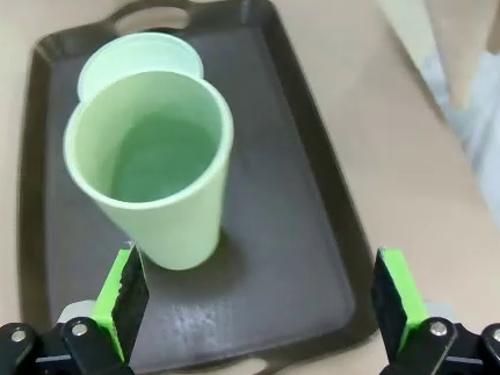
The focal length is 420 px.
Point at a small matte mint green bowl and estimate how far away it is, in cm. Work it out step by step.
Pixel: (149, 51)
Edge pixels: (80, 73), (195, 50)
Size in pixels = sqrt((195 - 80)^2 + (73 - 50)^2) = 117 px
Actual size ≈ 11.0 cm
Distance from the camera = focal length * actual size / size in pixels = 420 * 11.0 / 117 = 39.5 cm
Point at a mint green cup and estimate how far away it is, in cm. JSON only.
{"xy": [146, 148], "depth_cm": 28.9}
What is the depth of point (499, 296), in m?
0.32
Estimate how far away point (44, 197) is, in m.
0.36
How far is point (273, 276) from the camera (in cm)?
33.0
